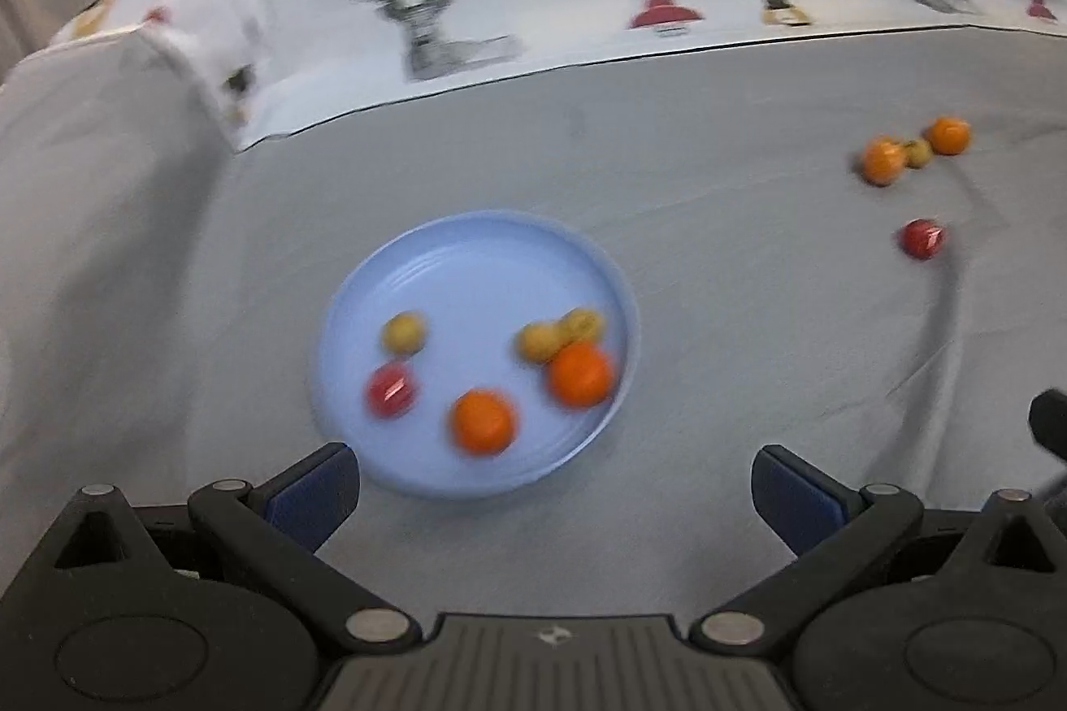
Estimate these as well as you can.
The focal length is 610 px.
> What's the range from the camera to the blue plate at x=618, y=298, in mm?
383 mm.
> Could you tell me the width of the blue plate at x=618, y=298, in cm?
20.1 cm.
